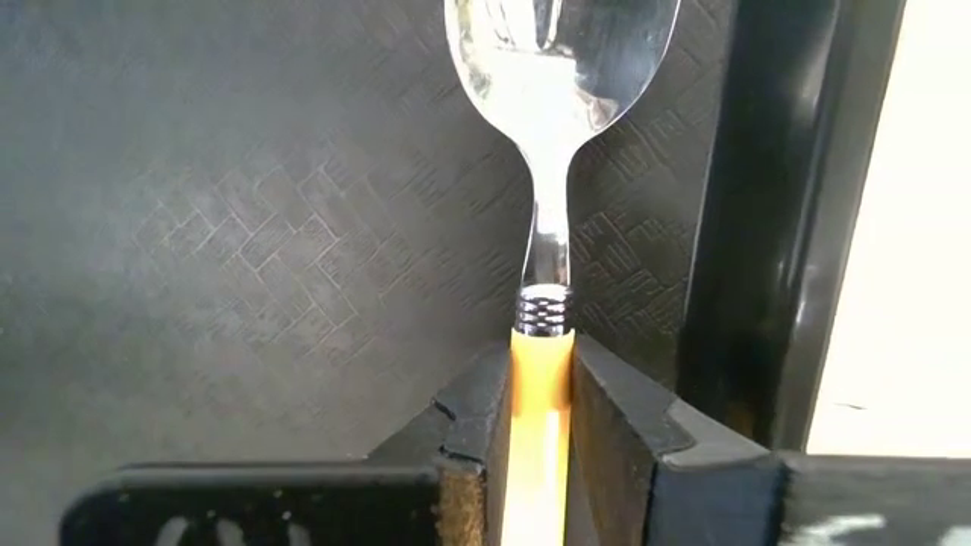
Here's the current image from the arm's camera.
In the gripper's camera frame, the direction toward the silver bowl @ (565, 69) is up.
Measured left/right from the fingertips, the silver bowl @ (565, 69) sits 0.3 cm right.
